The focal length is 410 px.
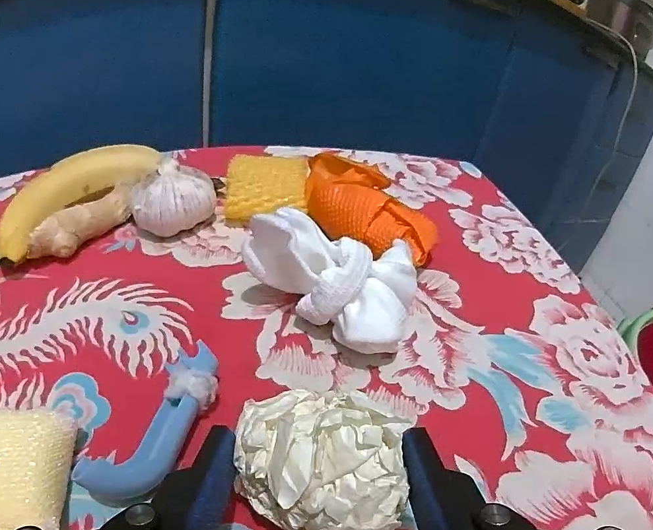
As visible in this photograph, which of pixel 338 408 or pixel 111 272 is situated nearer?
pixel 338 408

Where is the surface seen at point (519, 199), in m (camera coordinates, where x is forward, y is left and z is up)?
(0.836, -0.429, 0.159)

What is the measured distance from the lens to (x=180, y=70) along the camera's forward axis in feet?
1.37

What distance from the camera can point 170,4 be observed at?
0.36 meters

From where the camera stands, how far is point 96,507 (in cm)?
11.1

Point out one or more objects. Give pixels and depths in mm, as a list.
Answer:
- knotted white cloth [331,275]: 176 mm
- crumpled cream paper ball [325,472]: 102 mm
- banana [67,189]: 235 mm
- yellow sponge [259,189]: 259 mm
- blue plastic handle [154,454]: 123 mm

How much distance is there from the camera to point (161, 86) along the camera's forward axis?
420 mm

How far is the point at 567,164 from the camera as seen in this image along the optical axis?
0.82 metres

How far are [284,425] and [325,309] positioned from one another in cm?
7.1

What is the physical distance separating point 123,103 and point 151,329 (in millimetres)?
355

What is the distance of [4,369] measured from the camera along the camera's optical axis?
14.7 cm

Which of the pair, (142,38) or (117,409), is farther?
(142,38)

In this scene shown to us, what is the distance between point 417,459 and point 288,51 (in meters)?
0.49

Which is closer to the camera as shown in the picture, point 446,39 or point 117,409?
point 117,409

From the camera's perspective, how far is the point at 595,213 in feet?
3.40

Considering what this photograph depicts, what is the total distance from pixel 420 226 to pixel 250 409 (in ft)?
0.48

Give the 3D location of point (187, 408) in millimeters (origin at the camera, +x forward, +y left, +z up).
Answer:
(137, 52, -52)

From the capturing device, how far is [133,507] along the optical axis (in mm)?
69
